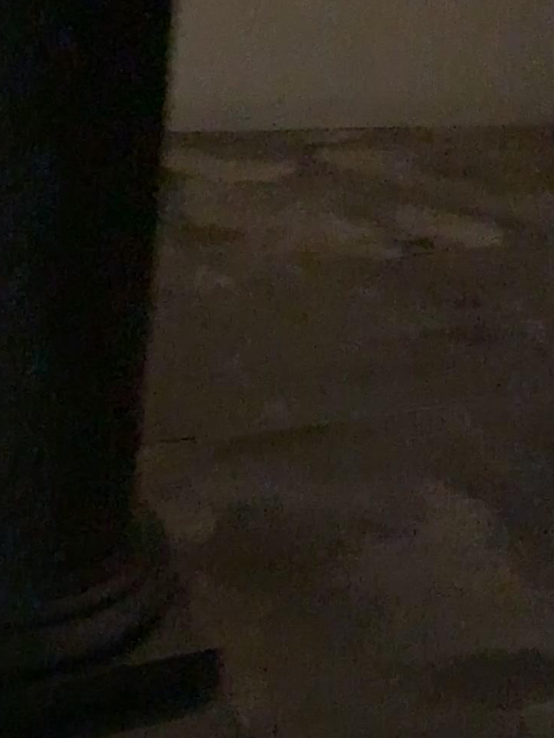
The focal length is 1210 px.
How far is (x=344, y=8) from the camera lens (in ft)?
15.8

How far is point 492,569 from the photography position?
98.2 inches

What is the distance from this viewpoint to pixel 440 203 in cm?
447

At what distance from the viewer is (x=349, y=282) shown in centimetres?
371

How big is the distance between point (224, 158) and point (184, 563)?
100 inches

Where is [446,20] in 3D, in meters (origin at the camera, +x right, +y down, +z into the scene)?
(0.69, -1.41, 5.05)

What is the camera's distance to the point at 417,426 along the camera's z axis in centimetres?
299

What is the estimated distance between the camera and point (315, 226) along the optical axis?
13.4 ft

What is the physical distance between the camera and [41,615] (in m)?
1.89

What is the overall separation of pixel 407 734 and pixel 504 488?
0.88 metres

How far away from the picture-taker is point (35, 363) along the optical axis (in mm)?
1711

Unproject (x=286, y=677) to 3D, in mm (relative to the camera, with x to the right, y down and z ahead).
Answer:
(18, 542, 2096)

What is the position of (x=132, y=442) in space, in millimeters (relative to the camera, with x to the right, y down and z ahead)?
(-250, 129, 2093)

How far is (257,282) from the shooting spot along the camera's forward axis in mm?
3615
